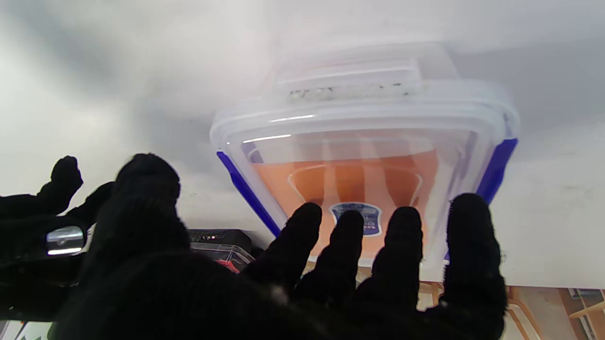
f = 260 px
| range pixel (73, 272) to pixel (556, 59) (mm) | 359 |
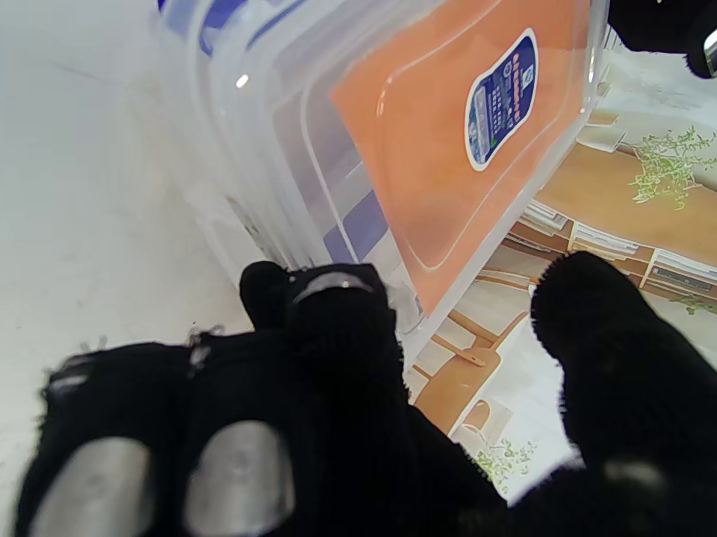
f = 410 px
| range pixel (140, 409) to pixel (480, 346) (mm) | 555 |
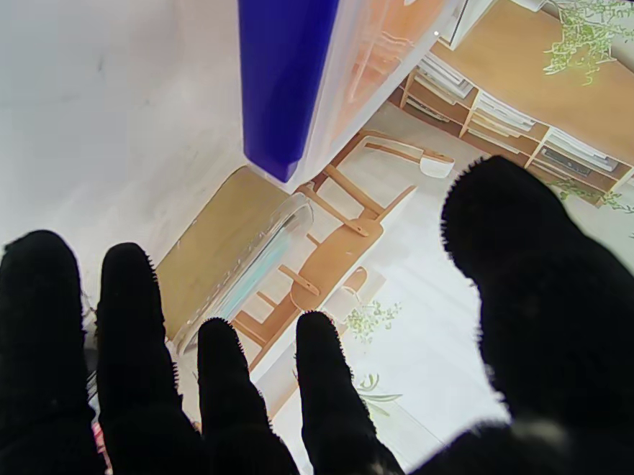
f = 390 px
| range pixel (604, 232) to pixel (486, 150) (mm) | 208 |
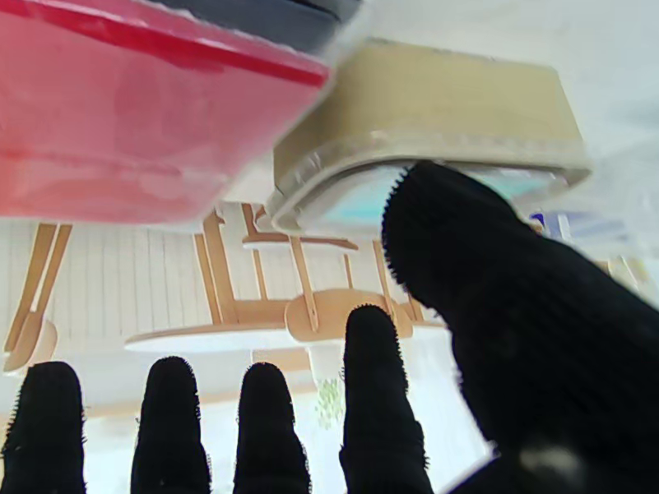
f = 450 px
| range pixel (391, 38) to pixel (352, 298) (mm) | 339 |
